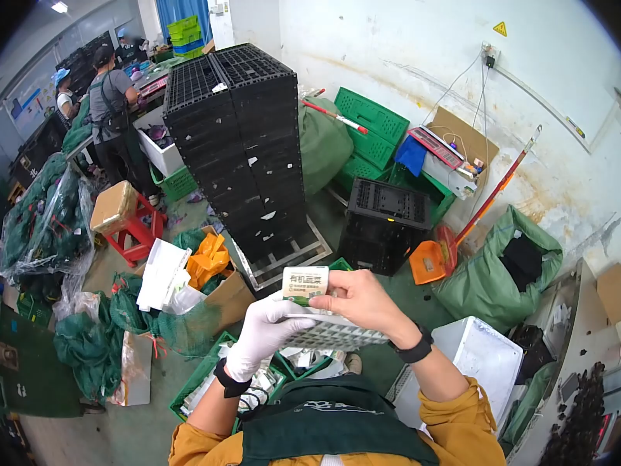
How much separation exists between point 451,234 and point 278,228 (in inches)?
43.85

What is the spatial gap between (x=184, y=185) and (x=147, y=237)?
55.0 cm

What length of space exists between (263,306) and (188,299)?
2.659ft

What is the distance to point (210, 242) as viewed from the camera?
0.99 meters

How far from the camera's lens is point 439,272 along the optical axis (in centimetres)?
153.1

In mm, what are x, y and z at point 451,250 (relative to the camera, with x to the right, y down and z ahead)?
(902, 100, 1329)

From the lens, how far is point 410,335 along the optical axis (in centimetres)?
26.8

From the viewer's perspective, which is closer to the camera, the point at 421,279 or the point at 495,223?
the point at 495,223

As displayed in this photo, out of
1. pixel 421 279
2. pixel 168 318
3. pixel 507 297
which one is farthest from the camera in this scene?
pixel 421 279

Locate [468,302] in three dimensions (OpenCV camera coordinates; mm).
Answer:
(943, 405, 1149)

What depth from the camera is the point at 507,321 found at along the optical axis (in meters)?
0.97

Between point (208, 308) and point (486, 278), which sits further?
point (486, 278)

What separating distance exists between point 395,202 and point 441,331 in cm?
65.8

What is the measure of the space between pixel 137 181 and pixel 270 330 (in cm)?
233.6

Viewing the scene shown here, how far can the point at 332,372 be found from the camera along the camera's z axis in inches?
44.23

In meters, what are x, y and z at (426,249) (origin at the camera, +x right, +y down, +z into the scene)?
(0.875, 0.118, 1.649)

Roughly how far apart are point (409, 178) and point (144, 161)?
89.39 inches

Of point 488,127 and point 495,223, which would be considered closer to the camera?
point 488,127

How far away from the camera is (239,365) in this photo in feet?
0.91

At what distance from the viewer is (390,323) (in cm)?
26.7

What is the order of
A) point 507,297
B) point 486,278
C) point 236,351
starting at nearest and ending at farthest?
1. point 236,351
2. point 507,297
3. point 486,278

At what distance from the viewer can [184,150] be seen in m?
0.62

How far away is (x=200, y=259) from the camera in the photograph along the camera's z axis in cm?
95.2
